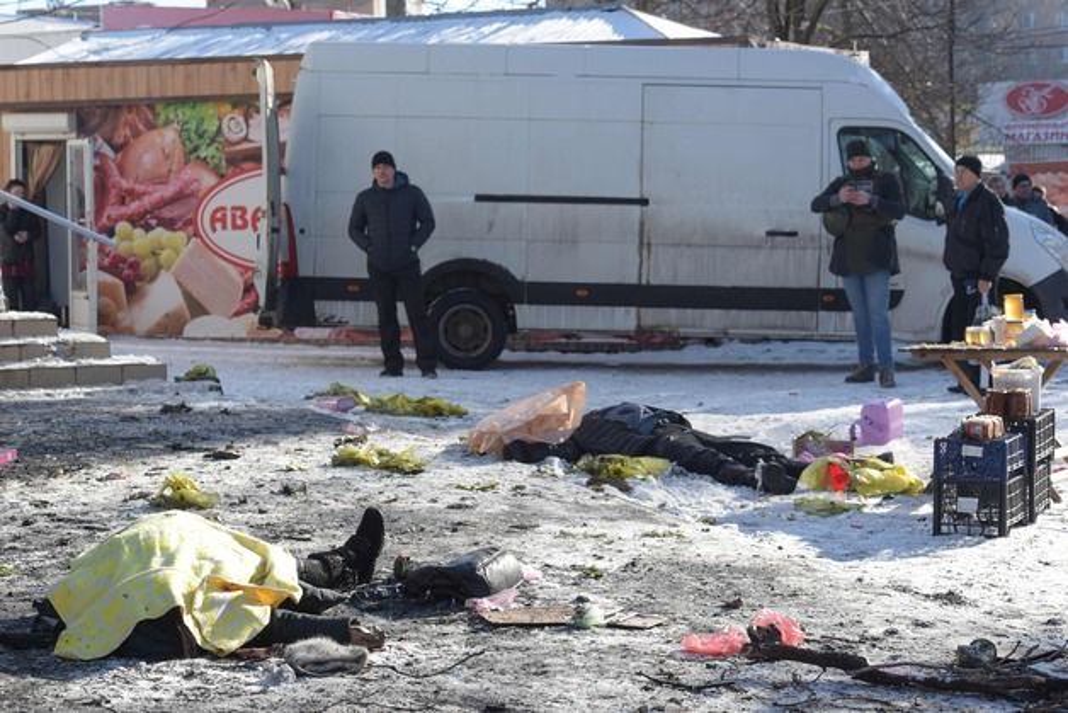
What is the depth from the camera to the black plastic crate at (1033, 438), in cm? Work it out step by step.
Opposite edges: (1033, 414), (1053, 461)
Actual size across the view ≈ 26.7 cm
Size in pixels = √((1053 − 1033)² + (461 − 414)²) = 51 px
Focal length ≈ 1940 px
Distance = focal length × actual size / size in pixels = 1940 × 26.7 / 51 = 1015.6 cm
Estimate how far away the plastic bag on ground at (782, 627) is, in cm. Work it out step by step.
Opposite edges: (756, 613), (804, 641)
Actual size across the view ≈ 20.1 cm
Size in pixels = √((804 − 756)² + (641 − 613)²) = 56 px
Distance = focal length × actual size / size in pixels = 1940 × 20.1 / 56 = 696.3 cm
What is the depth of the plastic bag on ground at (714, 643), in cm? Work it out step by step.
Opposite edges: (681, 650), (749, 638)
Actual size across the view ≈ 24.8 cm
Size in pixels = √((749 − 681)² + (650 − 638)²) = 69 px
Distance = focal length × actual size / size in pixels = 1940 × 24.8 / 69 = 697.3 cm
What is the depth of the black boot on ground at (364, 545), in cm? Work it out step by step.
Opposite edges: (380, 510), (355, 576)
Actual size across the view ≈ 29.6 cm
Size in pixels = √((380 − 355)² + (576 − 510)²) = 71 px
Distance = focal length × actual size / size in pixels = 1940 × 29.6 / 71 = 808.8 cm
